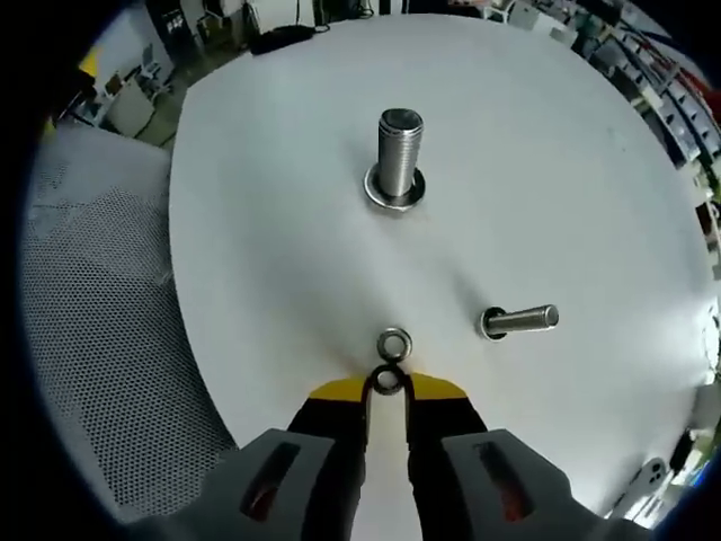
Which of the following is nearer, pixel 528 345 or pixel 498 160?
pixel 528 345

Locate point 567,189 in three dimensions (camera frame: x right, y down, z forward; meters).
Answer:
(0.171, -0.073, 0.156)

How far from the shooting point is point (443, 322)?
0.13m

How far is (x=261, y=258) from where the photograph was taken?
0.459ft

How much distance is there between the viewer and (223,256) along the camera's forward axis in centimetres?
14.1

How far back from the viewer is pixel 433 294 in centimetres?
13.4

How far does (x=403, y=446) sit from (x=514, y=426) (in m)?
0.07

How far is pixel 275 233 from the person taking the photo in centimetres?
14.4

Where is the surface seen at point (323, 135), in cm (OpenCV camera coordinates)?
(-4.3, -10.8, 16.6)

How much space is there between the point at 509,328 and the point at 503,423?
2.84 inches

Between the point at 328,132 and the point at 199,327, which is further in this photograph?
the point at 328,132

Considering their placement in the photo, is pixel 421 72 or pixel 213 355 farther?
pixel 421 72

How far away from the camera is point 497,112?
17.9 centimetres

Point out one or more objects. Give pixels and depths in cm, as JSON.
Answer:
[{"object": "table", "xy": [270, 225], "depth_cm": 14.6}, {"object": "thick threaded stud", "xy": [399, 154], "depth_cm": 9.9}, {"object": "small dark metal washer", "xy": [386, 379], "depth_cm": 12.1}, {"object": "slim bolt", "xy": [516, 320], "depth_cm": 9.1}]

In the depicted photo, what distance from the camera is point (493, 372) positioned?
0.12 meters

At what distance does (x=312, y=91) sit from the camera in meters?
0.18

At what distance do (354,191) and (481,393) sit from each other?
15.1cm

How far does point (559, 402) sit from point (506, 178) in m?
0.17
